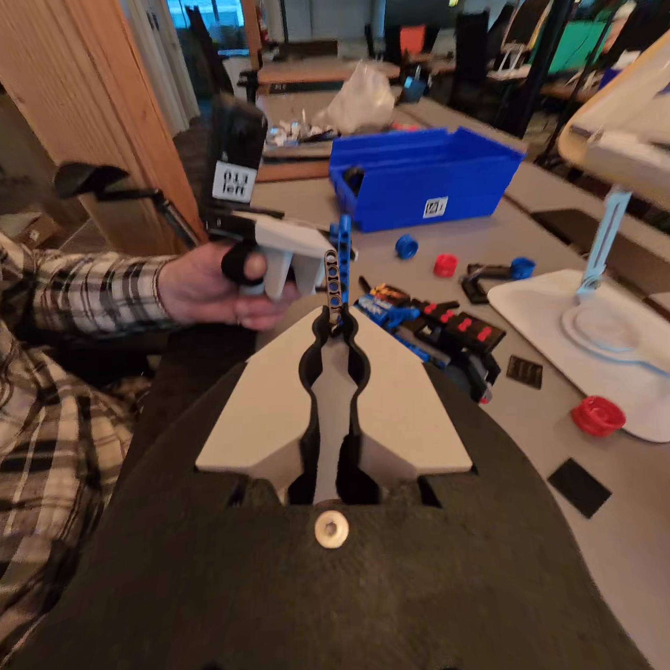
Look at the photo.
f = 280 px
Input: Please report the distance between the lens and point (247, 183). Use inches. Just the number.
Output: 10.7
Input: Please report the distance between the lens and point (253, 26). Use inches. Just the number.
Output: 141.9
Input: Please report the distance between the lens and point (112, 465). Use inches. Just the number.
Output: 9.5
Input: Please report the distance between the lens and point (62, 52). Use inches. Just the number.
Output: 17.2
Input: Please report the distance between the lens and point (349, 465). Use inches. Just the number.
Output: 9.5
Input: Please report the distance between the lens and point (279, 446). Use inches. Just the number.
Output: 2.6
